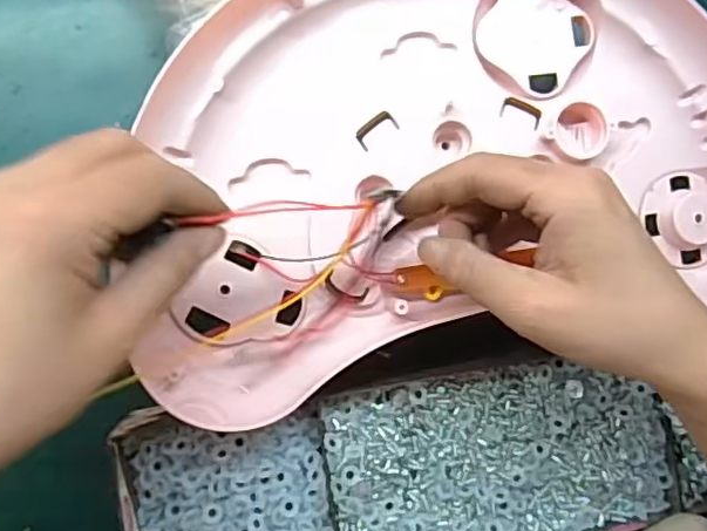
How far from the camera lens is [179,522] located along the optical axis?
1.182ft

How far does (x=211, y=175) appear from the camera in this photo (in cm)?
35.0

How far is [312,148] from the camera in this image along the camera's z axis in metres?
0.35

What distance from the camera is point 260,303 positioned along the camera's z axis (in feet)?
1.15

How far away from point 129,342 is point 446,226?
0.477 ft

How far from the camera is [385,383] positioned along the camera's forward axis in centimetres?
35.6

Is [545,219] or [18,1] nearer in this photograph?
[545,219]

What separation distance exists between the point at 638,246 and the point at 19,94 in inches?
12.60

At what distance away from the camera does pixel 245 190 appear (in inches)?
14.01

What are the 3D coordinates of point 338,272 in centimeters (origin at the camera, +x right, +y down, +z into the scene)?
(-0.6, 0.3, 35.2)

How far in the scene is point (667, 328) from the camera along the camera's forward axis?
26.8cm

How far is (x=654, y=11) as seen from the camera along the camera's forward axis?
355 mm

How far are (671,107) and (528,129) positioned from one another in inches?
3.37

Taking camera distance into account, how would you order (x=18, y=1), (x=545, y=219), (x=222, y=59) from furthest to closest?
1. (x=18, y=1)
2. (x=222, y=59)
3. (x=545, y=219)

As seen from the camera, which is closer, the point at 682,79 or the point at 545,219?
the point at 545,219

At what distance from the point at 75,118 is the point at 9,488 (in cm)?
19.5

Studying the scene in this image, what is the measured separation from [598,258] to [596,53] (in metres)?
0.16

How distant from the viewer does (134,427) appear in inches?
13.69

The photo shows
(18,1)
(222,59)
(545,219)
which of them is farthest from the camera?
(18,1)

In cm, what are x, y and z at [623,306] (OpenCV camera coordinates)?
(10.7, 1.6, 26.6)

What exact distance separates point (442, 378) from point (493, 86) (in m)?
0.16

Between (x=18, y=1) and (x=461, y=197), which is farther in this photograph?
(x=18, y=1)

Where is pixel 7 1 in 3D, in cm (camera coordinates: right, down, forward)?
(-18.2, -14.1, 37.7)
